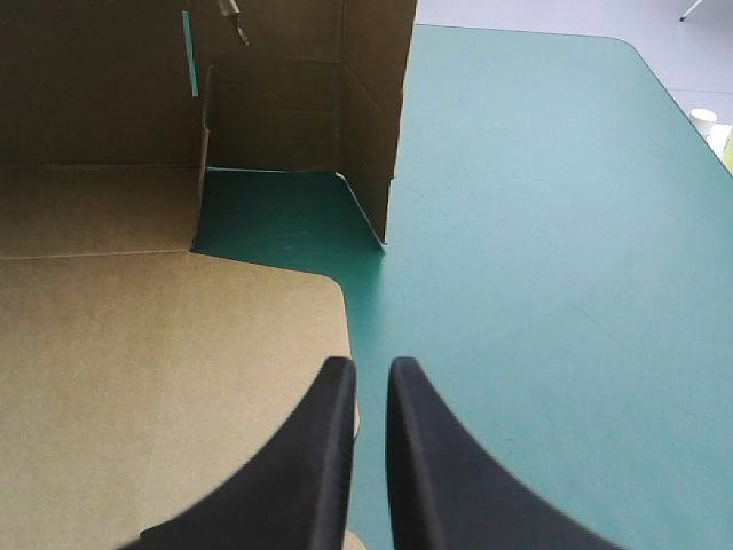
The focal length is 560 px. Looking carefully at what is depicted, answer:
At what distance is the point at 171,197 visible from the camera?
415 mm

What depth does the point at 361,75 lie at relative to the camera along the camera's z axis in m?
0.38

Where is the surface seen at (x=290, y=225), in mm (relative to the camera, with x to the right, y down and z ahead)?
(-53, -17, 404)

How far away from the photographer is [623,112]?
0.56 m

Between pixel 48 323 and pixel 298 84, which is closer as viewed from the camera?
pixel 48 323

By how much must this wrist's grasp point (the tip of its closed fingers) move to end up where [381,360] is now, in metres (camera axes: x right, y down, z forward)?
(0.008, 0.031, 0.198)

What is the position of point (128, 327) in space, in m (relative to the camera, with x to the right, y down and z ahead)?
(-0.134, 0.045, 0.324)

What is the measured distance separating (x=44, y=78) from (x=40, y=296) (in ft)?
0.49

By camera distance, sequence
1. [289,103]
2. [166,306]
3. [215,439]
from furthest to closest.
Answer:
[289,103] → [166,306] → [215,439]

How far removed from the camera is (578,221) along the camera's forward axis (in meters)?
0.43

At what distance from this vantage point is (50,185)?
1.363ft

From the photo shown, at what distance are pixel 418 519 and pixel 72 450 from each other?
0.25 meters

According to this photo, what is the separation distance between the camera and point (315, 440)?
0.09 metres

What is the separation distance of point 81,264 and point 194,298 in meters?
0.08

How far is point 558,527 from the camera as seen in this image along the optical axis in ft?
0.21

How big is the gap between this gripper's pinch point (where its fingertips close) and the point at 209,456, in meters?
0.18

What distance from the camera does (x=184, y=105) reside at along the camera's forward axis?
40.5 cm

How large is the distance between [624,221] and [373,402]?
25.4cm

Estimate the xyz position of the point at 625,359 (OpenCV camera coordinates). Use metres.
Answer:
(0.152, 0.065, 0.333)

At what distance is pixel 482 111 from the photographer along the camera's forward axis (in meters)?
0.55

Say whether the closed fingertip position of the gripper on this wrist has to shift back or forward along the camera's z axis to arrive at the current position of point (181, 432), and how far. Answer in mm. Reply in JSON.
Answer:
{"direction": "forward", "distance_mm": 156}

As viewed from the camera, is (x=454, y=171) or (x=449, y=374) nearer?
(x=449, y=374)

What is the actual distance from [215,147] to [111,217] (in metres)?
0.09

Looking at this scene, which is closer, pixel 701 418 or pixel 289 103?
pixel 701 418

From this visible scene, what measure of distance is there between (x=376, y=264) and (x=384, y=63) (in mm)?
128

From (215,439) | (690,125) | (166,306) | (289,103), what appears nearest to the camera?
(215,439)

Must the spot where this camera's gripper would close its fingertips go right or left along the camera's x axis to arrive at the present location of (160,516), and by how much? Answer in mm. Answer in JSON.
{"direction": "left", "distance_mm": 90}
